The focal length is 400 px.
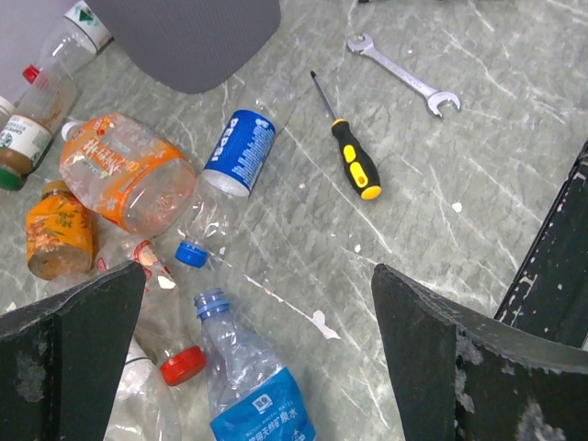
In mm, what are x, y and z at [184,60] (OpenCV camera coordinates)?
(-133, -194, 473)

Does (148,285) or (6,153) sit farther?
(6,153)

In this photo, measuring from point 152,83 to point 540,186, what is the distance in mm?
494

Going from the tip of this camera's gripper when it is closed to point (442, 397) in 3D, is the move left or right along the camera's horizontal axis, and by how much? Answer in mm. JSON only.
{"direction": "right", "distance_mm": 47}

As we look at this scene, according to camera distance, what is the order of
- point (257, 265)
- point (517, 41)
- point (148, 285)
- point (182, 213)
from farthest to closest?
point (517, 41), point (182, 213), point (257, 265), point (148, 285)

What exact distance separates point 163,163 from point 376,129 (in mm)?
238

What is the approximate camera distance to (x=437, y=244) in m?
0.39

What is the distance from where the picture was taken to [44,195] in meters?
0.45

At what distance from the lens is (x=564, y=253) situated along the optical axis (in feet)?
1.20

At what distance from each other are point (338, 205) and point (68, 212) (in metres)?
0.30

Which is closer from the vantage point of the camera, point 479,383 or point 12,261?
point 479,383

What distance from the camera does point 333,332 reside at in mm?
370

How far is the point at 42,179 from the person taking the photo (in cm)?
51.2

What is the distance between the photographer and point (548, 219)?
38.6 centimetres

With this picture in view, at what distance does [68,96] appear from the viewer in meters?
0.54

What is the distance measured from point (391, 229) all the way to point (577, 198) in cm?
17.2

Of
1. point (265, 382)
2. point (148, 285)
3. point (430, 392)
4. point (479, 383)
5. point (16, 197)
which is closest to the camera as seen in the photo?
point (479, 383)

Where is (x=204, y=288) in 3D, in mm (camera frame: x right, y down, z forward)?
(-94, 71, 409)

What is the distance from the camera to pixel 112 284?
118mm

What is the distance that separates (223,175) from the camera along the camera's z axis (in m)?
0.40

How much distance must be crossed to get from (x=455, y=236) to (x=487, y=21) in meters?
0.29

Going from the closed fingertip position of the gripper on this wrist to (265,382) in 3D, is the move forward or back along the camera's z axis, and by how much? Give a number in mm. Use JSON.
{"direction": "forward", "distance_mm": 170}

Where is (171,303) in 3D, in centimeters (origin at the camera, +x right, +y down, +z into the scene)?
(-11.7, 7.9, 37.1)

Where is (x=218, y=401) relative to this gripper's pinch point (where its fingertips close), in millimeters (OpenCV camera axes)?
(-51, 137, 188)

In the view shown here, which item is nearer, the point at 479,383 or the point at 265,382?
the point at 479,383

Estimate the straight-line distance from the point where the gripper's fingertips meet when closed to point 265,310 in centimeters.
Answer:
25.0

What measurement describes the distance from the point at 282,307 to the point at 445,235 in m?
0.17
